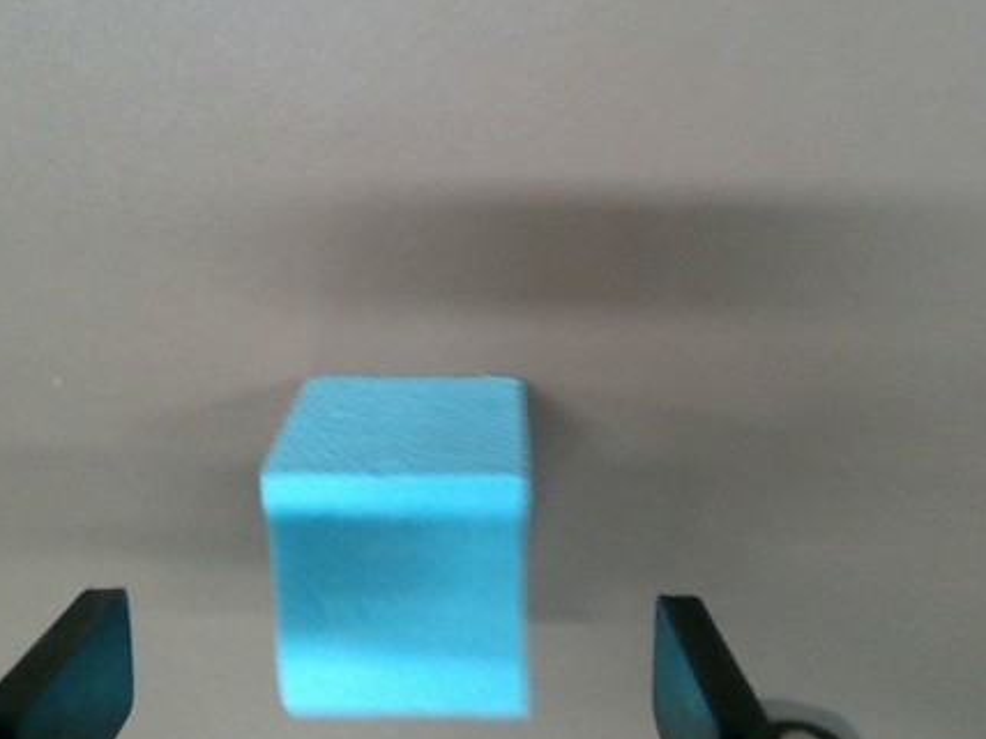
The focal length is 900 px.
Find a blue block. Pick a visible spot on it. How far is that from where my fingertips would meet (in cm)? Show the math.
Where the fingertips would meet: at (400, 615), depth: about 16.4 cm
Blue block: at (395, 482), depth: about 19.7 cm
Ahead = object depth - fingertip depth = 19.7 - 16.4 = 3.3 cm
Right of the fingertips: about -0.3 cm
Down from the fingertips: about -1.8 cm
Straight-line distance = sqrt(ahead^2 + right^2 + down^2) = sqrt(3.3^2 + (-0.3)^2 + (-1.8)^2) = 3.8 cm
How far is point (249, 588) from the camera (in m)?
0.266
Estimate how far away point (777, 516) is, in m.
0.256
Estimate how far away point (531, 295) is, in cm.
24.0
